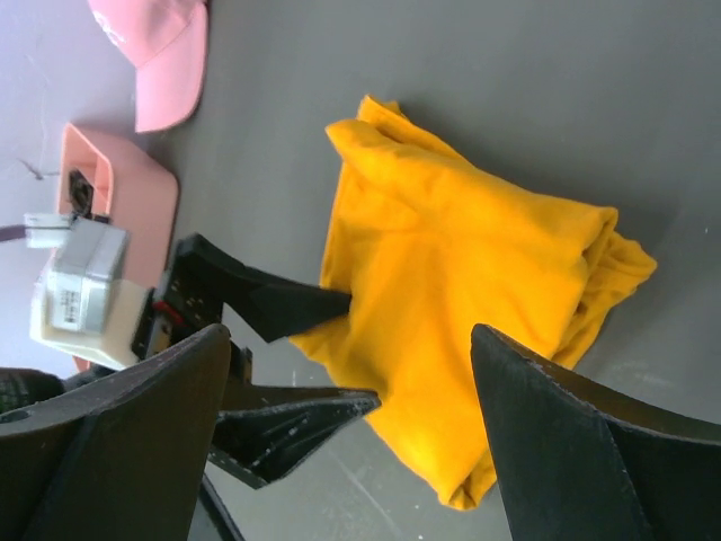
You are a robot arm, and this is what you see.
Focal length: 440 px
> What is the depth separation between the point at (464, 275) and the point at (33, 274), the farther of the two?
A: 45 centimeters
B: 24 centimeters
A
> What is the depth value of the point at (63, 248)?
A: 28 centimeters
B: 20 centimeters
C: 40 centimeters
B
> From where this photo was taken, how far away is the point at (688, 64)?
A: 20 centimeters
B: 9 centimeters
A
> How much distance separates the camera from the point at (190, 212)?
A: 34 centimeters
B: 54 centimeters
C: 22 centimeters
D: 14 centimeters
B
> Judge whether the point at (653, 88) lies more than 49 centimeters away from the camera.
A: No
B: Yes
A
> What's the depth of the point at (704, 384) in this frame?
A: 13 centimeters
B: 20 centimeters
B
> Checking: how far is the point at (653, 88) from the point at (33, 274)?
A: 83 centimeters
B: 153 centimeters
A
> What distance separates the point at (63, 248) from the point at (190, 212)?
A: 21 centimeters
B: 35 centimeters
B
